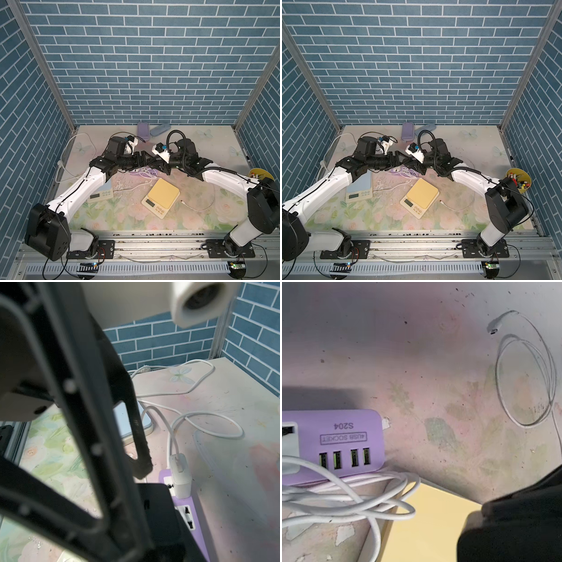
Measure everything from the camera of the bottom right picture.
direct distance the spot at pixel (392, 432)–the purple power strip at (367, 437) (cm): 4.7
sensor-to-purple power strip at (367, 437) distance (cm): 27.2
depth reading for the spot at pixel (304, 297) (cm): 28.7
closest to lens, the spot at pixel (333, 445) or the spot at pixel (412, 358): spot at pixel (333, 445)
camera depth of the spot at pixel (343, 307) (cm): 30.3
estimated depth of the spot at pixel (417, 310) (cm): 34.3
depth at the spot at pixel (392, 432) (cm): 31.7
